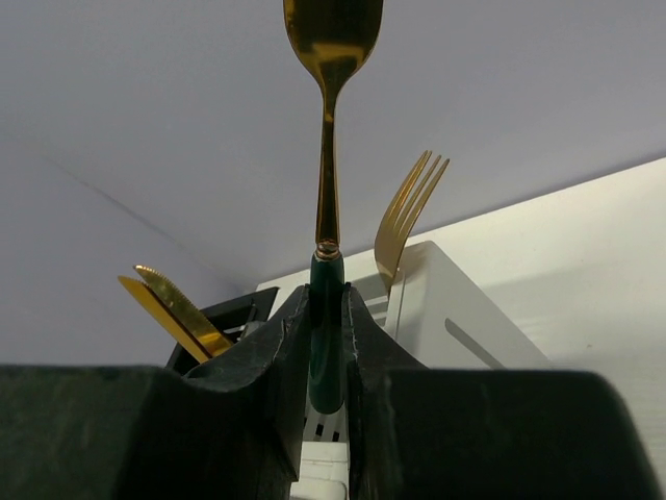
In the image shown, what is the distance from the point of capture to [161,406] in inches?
1.41

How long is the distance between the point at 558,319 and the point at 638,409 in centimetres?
6.4

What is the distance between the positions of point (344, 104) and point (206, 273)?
0.36m

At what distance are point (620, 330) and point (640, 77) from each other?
146mm

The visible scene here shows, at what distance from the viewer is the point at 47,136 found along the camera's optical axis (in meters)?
0.43

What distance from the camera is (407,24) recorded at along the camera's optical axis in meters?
0.24

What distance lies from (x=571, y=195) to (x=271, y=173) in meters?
0.25

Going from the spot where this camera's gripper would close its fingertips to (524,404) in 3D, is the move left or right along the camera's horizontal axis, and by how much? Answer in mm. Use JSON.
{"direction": "right", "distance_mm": 20}

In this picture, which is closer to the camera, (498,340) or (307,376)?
(307,376)

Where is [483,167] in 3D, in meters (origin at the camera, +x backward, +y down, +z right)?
(-0.313, -0.062, 0.109)

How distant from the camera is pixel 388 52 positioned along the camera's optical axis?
26.1 cm

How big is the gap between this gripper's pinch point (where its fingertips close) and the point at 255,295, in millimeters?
116

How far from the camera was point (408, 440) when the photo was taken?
0.099 ft

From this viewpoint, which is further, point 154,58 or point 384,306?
point 154,58

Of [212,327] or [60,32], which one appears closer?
[212,327]

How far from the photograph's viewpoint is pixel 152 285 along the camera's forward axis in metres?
0.29

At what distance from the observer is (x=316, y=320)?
0.13 metres

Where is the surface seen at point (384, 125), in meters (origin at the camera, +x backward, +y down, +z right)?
(-0.307, -0.092, 0.033)

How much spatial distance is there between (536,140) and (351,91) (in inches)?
5.29

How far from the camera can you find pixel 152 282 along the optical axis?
0.940 ft

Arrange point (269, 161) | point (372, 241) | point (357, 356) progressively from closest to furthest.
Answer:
point (357, 356) → point (269, 161) → point (372, 241)

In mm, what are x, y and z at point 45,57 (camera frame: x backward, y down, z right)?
(-338, -159, -248)

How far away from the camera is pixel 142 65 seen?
1.045 feet

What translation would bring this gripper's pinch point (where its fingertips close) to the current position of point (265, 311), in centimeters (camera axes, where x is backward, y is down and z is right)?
(-8.7, 1.9, -3.8)

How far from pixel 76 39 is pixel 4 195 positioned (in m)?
0.21

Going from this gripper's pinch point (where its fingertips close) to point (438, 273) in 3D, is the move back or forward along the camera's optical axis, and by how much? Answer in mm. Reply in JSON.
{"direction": "forward", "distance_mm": 19}

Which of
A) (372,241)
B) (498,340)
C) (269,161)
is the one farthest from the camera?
(372,241)
